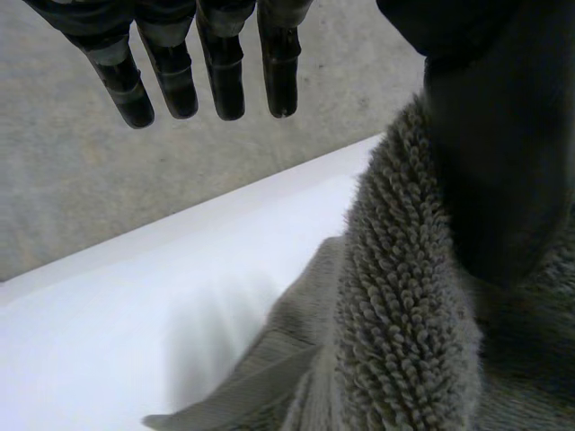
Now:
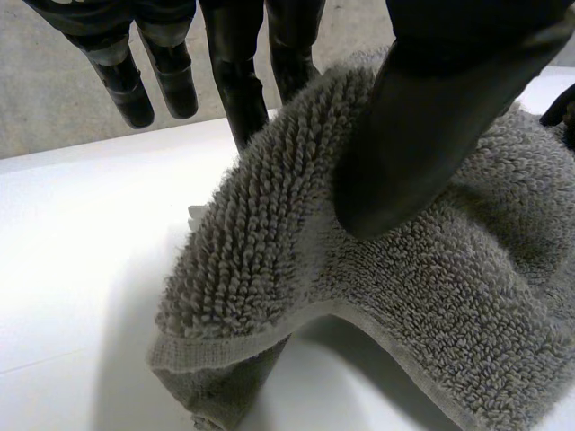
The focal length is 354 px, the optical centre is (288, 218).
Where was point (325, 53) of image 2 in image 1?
[317, 109]
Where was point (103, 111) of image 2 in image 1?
[110, 210]
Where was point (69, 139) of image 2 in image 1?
[80, 244]
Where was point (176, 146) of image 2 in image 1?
[184, 235]
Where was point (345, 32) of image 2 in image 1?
[332, 86]
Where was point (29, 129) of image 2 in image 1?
[41, 242]
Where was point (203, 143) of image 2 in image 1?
[211, 227]
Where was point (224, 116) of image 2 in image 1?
[228, 190]
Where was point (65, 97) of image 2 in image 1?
[71, 204]
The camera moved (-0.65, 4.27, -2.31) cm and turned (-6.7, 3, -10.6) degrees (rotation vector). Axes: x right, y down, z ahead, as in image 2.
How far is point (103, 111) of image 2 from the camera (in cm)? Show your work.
In image 1: (110, 210)
Lens distortion: small
Without the rotation = (110, 210) rotated by (6.7, -3, 10.6) degrees = (92, 132)
Shift in y = 132 − 111 = 21 px
Pixels from centre = 132 − 218 = -86 px
Depth = (focal length × move down − pixels from centre × move ahead) / shift = (354 × 4.27 − (-86) × (-2.31)) / 21 = (1511.58 − 198.66) / 21 = 1312.92 / 21 = 62.5 cm
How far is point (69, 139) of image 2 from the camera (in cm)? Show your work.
In image 1: (80, 244)
Lens distortion: small
Without the rotation = (80, 244) rotated by (6.7, -3, 10.6) degrees = (56, 161)
Shift in y = 161 − 139 = 22 px
Pixels from centre = 161 − 218 = -57 px
Depth = (focal length × move down − pixels from centre × move ahead) / shift = (354 × 4.27 − (-57) × (-2.31)) / 22 = (1511.58 − 131.67) / 22 = 1379.91 / 22 = 62.7 cm
